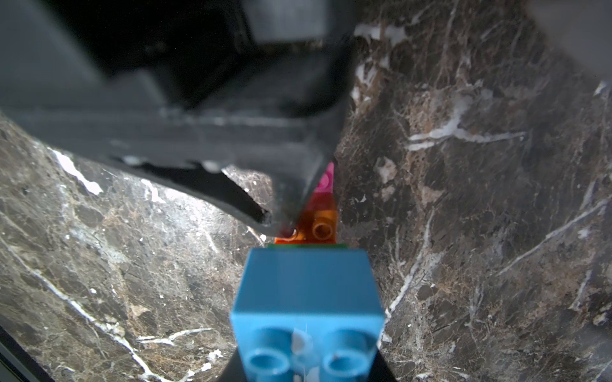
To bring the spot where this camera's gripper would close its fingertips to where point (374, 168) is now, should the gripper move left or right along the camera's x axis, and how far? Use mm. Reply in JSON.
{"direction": "right", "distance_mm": 45}

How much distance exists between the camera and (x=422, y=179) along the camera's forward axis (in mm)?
140

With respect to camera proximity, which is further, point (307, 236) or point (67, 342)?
point (67, 342)

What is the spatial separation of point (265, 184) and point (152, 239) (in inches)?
3.68

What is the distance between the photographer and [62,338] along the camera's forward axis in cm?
19.5

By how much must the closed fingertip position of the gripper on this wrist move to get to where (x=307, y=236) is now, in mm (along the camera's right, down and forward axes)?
(1, -32, 9)

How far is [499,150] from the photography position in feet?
0.437

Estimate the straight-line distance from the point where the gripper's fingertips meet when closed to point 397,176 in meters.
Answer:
0.097

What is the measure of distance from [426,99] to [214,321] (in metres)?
0.224

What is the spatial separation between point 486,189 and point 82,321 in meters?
0.336

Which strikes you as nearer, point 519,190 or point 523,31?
point 523,31

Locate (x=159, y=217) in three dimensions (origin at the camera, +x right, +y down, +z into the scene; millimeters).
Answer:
(-98, 13, 147)

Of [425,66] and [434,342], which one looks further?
[425,66]

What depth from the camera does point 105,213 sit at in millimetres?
145

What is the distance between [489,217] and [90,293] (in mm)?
313

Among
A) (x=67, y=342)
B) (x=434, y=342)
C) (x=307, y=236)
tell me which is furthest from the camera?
(x=67, y=342)

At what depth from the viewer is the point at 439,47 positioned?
0.111m

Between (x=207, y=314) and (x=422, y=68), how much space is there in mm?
228

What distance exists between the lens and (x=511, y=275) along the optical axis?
17.4 cm

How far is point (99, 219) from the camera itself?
0.483ft

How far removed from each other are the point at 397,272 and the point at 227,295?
139 mm

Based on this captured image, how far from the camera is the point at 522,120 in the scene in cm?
12.6

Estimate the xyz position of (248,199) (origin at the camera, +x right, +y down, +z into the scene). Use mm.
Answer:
(-22, 1, 86)

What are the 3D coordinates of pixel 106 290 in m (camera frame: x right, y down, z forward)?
(-0.159, 0.071, 0.173)

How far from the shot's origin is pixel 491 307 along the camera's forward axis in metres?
0.189

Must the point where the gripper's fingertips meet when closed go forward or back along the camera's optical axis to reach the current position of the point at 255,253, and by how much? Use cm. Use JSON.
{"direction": "back", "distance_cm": 3.4}

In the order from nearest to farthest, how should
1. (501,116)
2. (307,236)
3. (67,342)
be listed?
(307,236) < (501,116) < (67,342)
